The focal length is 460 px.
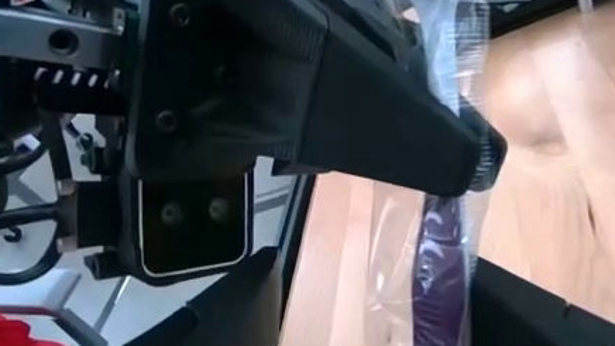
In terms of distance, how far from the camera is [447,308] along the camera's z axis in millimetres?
89

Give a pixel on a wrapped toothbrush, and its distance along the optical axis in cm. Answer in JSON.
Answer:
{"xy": [446, 243], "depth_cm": 9.0}

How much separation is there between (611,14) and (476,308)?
0.462 m

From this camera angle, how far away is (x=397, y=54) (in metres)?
0.095

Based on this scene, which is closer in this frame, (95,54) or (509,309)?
(509,309)

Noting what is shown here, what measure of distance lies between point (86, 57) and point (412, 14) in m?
0.075

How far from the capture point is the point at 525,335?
0.068 meters

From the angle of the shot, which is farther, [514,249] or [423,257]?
[514,249]

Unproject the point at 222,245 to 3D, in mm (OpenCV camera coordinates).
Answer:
(-26, 22, 140)

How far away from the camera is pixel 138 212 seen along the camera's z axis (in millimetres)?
128

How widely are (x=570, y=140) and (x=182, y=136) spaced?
0.325 meters

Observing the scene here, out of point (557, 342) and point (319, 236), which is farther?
point (319, 236)

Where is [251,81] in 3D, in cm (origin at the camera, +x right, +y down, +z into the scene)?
(-1.3, -2.1, 10.9)

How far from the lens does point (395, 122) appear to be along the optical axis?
9.2 centimetres

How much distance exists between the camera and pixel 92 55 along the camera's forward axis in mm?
110

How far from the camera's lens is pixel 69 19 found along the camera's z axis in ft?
0.350

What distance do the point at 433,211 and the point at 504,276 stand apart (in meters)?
0.018

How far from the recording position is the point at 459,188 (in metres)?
0.089
